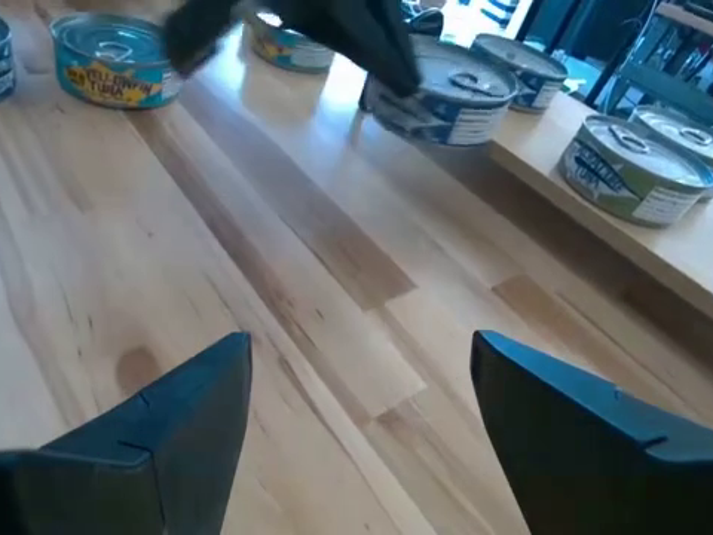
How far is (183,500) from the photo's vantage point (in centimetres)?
6.6

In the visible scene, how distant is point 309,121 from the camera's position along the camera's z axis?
387mm

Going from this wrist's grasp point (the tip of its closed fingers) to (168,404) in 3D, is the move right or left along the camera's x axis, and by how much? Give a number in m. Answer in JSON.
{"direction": "left", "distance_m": 0.030}

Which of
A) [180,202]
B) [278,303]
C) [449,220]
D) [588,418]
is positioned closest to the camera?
[588,418]

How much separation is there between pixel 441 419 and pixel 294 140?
0.23 m

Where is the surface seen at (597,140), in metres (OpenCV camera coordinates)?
(0.149, -0.079, 0.310)

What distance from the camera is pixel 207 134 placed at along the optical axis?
12.77 inches

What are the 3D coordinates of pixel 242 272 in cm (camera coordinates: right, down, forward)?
(-5.7, 0.3, 23.8)

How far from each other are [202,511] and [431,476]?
135 millimetres

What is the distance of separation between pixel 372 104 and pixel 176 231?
13.7 cm

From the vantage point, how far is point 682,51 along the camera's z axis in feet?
9.76

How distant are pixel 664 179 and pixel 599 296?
80 millimetres

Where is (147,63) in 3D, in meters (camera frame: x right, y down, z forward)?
(-0.137, -0.133, 0.304)

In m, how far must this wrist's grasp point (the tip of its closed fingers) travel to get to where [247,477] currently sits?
0.09

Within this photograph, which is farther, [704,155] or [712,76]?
[712,76]

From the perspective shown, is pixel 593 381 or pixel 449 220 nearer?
pixel 593 381

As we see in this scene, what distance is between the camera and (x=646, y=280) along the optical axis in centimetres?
35.8

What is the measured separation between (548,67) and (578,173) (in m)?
0.14

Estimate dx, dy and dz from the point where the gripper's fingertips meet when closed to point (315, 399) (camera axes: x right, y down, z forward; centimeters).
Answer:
(-2.0, 3.6, 8.9)

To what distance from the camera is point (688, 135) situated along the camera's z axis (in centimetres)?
38.4

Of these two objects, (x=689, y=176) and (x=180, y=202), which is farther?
(x=689, y=176)

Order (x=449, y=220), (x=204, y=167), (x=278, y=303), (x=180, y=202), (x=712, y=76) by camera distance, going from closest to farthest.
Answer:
(x=278, y=303), (x=180, y=202), (x=204, y=167), (x=449, y=220), (x=712, y=76)

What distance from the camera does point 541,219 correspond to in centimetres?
37.9

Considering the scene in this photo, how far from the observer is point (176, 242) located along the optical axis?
0.24 m

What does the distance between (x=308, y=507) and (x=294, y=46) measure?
1.306ft

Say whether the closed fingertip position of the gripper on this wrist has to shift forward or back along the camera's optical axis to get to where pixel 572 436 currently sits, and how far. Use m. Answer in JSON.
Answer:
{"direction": "back", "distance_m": 0.037}

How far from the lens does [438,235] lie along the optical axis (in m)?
0.32
